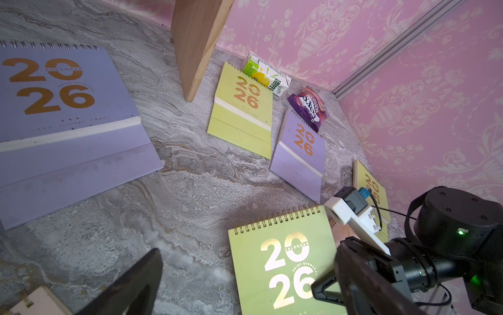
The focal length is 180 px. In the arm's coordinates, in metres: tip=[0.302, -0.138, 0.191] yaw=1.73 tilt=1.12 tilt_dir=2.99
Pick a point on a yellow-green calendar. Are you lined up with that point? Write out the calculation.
Yellow-green calendar: at (282, 245)
Going straight down, the gripper lands at: (175, 266)
Error right in the picture ≈ 0.131 m
Error up in the picture ≈ 0.023 m
Picture right, in the arm's axes = (cos(yaw), sin(yaw)) = (cos(1.73), sin(1.73)) = (-0.159, 0.987)
Picture up, in the arm's axes = (-sin(yaw), cos(yaw)) = (-0.987, -0.159)
Move = error right × picture right + error up × picture up = 0.131 × (-0.159, 0.987) + 0.023 × (-0.987, -0.159) = (-0.044, 0.126) m
Target = tip + move = (0.302, -0.138) + (-0.044, 0.126) = (0.258, -0.012) m
Length of the move = √((-0.044)² + 0.126²) = 0.133 m
Lined up (within 0.02 m)? 0.133 ≥ 0.02, so no
